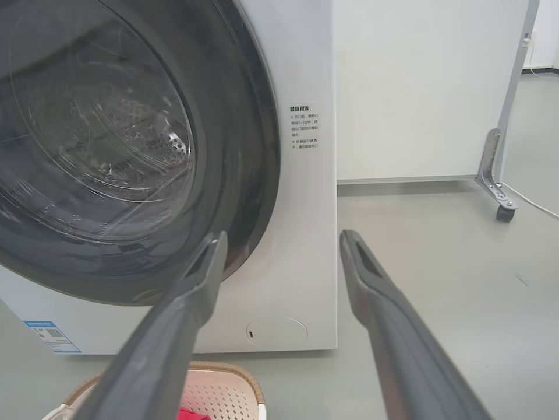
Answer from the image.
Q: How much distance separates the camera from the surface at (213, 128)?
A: 31.9cm
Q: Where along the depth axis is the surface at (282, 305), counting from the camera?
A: 47.1cm
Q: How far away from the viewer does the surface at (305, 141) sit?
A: 33.4cm
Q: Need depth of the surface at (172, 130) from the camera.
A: 36.5cm
